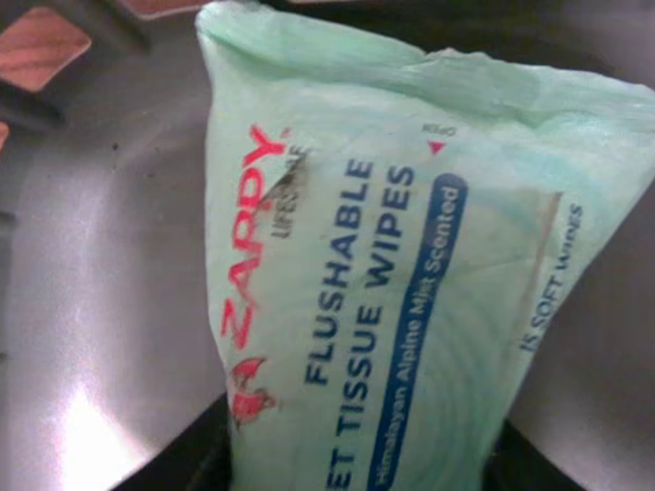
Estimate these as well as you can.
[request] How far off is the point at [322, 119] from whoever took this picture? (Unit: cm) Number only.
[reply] 6.8
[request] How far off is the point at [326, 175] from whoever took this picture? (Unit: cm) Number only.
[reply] 6.5
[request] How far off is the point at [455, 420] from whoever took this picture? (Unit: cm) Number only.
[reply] 6.9
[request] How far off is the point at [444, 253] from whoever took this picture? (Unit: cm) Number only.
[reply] 6.8
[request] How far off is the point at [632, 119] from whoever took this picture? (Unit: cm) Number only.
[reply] 7.4
